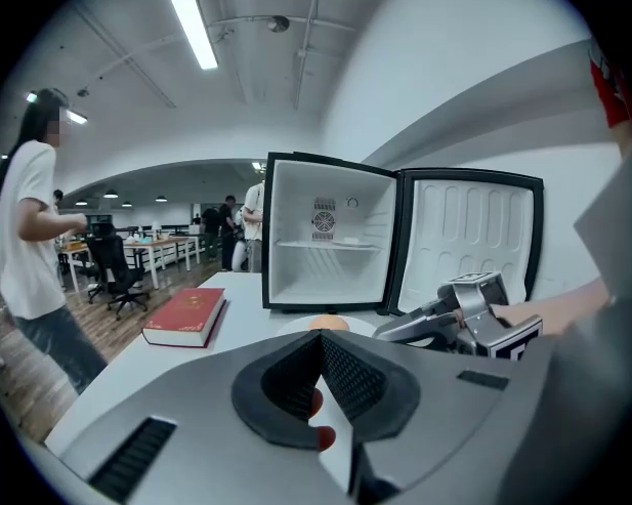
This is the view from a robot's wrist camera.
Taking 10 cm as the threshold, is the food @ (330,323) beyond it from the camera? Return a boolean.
True
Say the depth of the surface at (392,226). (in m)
0.467
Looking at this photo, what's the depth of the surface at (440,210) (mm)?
352
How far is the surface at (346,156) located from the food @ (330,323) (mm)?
1299
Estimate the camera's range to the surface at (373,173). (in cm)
43.2
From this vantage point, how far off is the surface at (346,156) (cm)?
113.1
